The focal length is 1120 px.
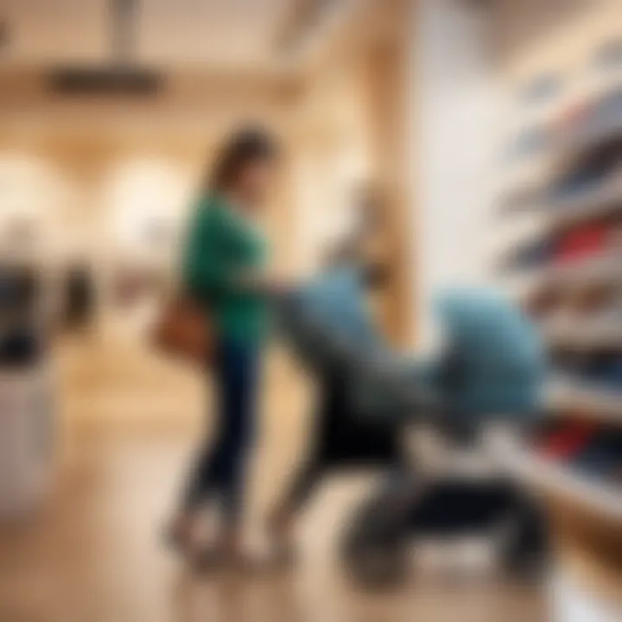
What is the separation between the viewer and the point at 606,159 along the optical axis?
149 inches

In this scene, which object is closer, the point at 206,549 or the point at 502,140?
the point at 206,549

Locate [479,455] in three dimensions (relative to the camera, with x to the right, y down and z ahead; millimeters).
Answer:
(467, 400, 3107)

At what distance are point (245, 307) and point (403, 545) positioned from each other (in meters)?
0.80

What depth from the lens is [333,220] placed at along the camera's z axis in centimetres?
550

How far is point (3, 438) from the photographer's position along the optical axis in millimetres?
3979

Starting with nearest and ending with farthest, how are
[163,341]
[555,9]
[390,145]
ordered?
[163,341] < [555,9] < [390,145]

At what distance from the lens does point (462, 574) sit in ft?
10.00

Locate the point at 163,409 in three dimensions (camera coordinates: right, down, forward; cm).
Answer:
(-73, 48, 555)

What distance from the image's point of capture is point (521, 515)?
3090mm

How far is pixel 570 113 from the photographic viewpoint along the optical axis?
3920 millimetres

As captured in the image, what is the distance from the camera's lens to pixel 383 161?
203 inches

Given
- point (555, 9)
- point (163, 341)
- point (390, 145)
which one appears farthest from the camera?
point (390, 145)

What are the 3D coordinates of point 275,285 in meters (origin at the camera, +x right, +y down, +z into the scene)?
(-0.10, -0.07, 3.13)

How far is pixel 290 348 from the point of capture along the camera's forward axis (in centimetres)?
322

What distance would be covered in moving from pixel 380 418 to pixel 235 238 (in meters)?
0.66

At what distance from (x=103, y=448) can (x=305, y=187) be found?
1613 millimetres

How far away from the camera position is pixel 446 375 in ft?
10.0

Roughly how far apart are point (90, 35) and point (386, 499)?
337cm

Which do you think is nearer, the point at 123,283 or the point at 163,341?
the point at 163,341

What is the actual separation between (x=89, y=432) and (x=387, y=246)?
179 cm

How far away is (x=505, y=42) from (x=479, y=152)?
0.45m

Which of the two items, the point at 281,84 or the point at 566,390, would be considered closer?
the point at 566,390
